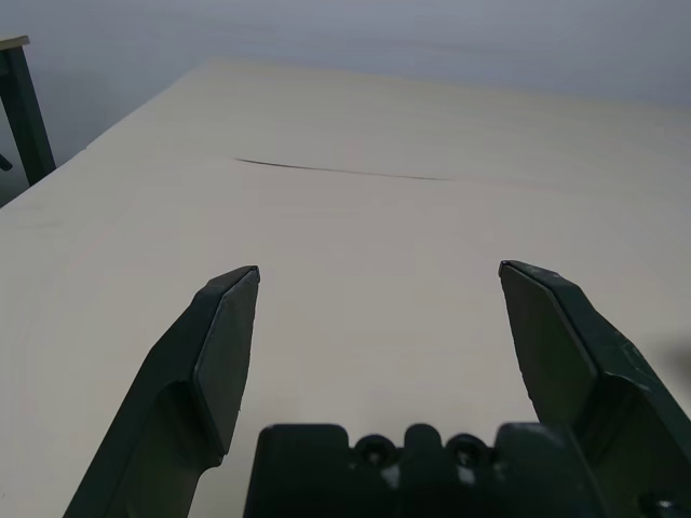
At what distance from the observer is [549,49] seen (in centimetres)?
86.8

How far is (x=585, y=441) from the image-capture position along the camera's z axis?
0.079 m

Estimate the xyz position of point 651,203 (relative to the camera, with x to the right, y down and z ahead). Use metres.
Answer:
(0.336, -0.064, 0.465)

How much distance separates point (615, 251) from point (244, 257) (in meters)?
0.307

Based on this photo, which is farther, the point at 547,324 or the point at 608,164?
the point at 608,164

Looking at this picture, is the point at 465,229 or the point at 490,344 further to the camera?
the point at 465,229

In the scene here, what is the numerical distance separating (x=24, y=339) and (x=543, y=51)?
989mm

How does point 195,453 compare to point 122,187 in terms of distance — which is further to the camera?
point 122,187

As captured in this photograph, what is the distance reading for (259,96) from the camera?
0.669 m

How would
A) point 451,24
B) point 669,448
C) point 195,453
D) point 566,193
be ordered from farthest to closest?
point 451,24
point 566,193
point 195,453
point 669,448

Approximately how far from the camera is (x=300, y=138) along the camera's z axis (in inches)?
20.43

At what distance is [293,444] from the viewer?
0.061 m

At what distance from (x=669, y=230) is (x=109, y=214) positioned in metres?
0.503

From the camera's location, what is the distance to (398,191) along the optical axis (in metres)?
0.418

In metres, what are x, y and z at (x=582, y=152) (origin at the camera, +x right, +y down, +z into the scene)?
(0.331, -0.152, 0.591)

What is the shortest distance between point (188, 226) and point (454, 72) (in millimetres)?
767

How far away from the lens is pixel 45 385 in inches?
7.56

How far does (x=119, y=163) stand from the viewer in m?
0.407

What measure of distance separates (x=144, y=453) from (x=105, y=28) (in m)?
1.068

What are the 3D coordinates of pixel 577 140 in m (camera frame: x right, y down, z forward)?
(0.347, -0.180, 0.634)

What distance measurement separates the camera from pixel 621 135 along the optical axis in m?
0.691

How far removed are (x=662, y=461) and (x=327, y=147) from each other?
473mm

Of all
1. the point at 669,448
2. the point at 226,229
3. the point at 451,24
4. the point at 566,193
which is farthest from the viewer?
the point at 451,24
